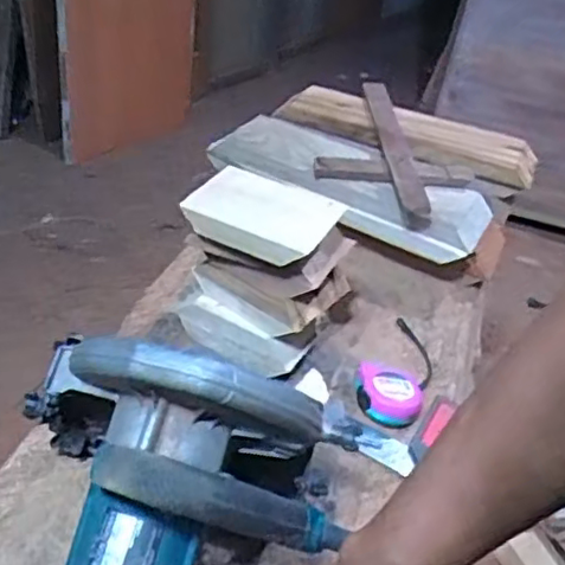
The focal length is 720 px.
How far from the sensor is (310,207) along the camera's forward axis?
771 millimetres

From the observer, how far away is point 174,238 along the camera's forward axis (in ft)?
8.330

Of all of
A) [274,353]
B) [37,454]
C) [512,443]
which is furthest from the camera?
[274,353]

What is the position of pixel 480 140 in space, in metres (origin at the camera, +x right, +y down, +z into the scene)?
(0.305, -0.220, 1.112)

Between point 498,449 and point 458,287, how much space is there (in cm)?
61.2

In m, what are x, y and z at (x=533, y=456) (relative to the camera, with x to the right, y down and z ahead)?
(0.136, 0.094, 0.411)

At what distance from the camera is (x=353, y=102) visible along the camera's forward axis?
115.6 cm

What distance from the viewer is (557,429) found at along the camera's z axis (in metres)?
0.405

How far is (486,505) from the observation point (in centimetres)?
42.1

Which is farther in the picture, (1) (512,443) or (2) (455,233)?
(2) (455,233)

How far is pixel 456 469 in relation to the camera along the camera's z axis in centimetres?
43.0

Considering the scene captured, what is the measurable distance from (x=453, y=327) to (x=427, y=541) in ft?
1.765

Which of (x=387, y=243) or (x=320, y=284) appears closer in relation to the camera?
(x=320, y=284)

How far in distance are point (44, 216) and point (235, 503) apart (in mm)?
2190

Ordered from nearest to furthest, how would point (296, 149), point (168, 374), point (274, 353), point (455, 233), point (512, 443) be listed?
point (512, 443) < point (168, 374) < point (274, 353) < point (455, 233) < point (296, 149)

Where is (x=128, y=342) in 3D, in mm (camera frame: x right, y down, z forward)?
(-114, 45, 534)

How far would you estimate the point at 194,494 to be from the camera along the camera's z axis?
0.471 meters

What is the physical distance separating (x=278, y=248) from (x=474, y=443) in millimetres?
328

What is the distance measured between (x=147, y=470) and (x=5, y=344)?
1.704 meters

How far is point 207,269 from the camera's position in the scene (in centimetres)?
81.8

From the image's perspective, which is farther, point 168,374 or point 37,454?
point 37,454

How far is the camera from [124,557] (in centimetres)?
52.4

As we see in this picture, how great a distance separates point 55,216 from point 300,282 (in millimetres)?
1948
